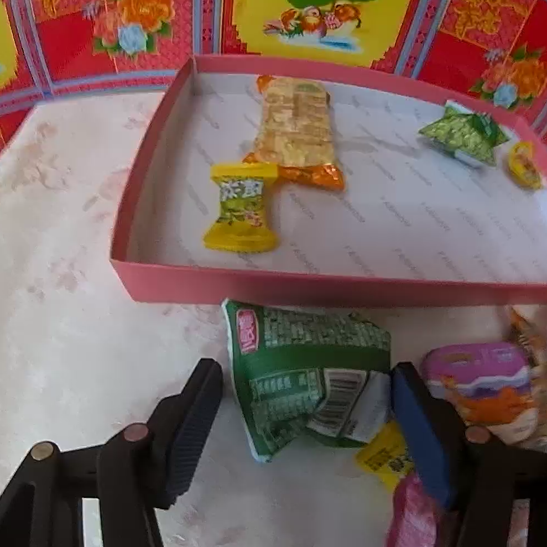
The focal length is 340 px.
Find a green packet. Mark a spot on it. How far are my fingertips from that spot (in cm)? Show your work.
Where the fingertips would meet: pixel (303, 365), depth ≈ 13.1 cm
Green packet: pixel (311, 374), depth ≈ 10.1 cm
Forward = object depth - fingertip depth = 10.1 - 13.1 = -3.0 cm
Right of the fingertips ≈ 0.3 cm
Down from the fingertips ≈ -0.5 cm
Straight-line distance = √(forward² + right² + down²) = √((-3.0)² + 0.3² + (-0.5)²) = 3.1 cm
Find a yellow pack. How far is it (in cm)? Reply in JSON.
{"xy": [240, 229], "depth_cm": 14.4}
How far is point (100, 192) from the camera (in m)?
0.160
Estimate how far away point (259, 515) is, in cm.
10.1
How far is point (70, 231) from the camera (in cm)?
14.4
